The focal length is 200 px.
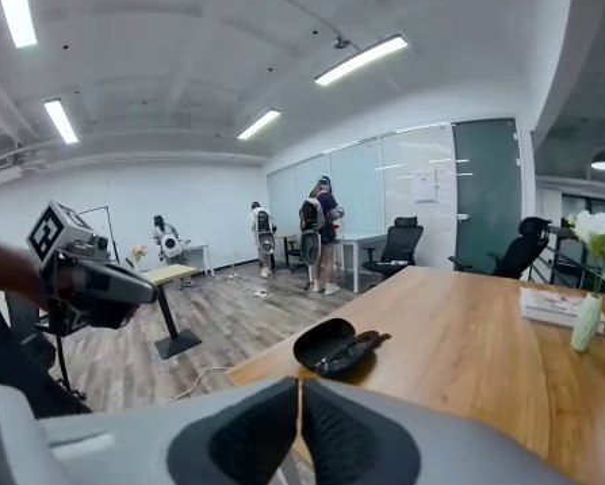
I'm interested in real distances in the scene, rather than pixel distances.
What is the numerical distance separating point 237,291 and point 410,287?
2945 mm

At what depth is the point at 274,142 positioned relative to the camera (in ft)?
17.24

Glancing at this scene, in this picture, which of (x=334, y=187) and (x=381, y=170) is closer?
(x=381, y=170)

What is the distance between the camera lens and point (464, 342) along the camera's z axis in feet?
1.16

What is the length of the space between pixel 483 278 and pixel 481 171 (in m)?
2.58

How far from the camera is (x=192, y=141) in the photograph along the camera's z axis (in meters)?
4.38

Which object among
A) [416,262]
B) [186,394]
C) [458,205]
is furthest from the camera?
[416,262]

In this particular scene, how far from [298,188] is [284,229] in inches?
43.97

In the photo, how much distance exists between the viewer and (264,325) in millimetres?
2027

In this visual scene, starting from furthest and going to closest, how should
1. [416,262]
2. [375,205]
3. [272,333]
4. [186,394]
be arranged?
[375,205]
[416,262]
[272,333]
[186,394]

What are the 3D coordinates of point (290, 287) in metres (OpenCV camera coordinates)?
(-0.196, 0.724, 3.207)

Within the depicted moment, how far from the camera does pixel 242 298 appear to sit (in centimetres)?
286.7

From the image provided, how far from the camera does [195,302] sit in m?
2.83

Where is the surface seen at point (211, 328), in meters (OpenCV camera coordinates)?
(-1.019, 0.931, 2.024)

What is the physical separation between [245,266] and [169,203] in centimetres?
236.6

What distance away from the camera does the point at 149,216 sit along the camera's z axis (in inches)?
155.80

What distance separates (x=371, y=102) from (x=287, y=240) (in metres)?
3.30

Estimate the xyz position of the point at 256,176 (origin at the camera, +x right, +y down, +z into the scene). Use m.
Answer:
(-1.274, -1.858, 5.660)

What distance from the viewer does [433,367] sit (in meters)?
0.30

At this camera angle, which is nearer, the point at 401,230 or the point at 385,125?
the point at 401,230

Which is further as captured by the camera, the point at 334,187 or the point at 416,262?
the point at 334,187

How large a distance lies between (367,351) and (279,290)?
9.463 feet

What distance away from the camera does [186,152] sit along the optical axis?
4.18 m
